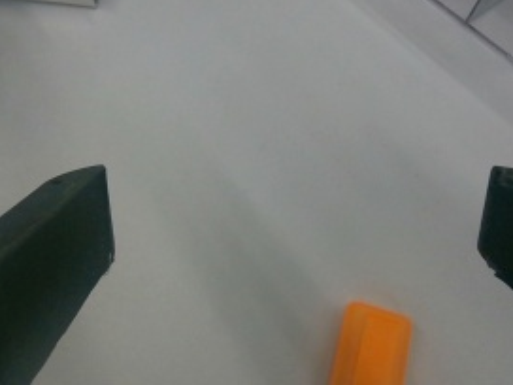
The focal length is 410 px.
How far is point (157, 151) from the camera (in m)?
0.210
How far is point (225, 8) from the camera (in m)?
0.251
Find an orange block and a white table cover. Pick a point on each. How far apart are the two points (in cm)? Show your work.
Orange block: pixel (370, 346), depth ≈ 15.3 cm
White table cover: pixel (238, 121), depth ≈ 21.7 cm
Difference across the image ≈ 10.4 cm
Depth difference = 21.7 − 15.3 = 6.4 cm
Total distance = √(difference across the image² + depth difference²) = √(10.4² + 6.4²) = 12.2 cm
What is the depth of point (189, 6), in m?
0.252
